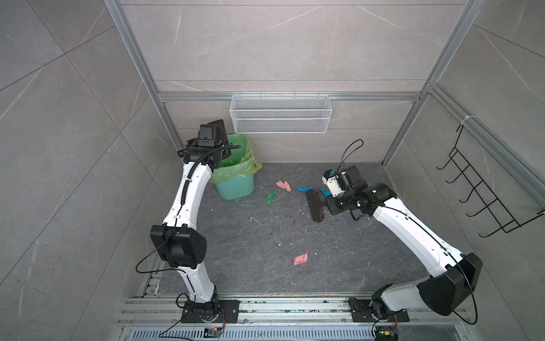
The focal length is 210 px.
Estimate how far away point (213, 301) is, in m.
0.666
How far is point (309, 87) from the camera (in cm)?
92.1
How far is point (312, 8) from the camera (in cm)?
70.5
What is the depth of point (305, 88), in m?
0.923
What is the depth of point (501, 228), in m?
0.599
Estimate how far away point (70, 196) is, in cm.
56.3
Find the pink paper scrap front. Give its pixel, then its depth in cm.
(302, 258), 87.5 cm
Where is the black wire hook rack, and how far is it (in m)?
(507, 223), 0.585 m
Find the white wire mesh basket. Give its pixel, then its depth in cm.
(247, 117), 95.5 cm
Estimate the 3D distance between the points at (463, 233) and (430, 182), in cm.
25.4
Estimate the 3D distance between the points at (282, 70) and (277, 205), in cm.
61.2
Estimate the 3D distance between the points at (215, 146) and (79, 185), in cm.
39.4
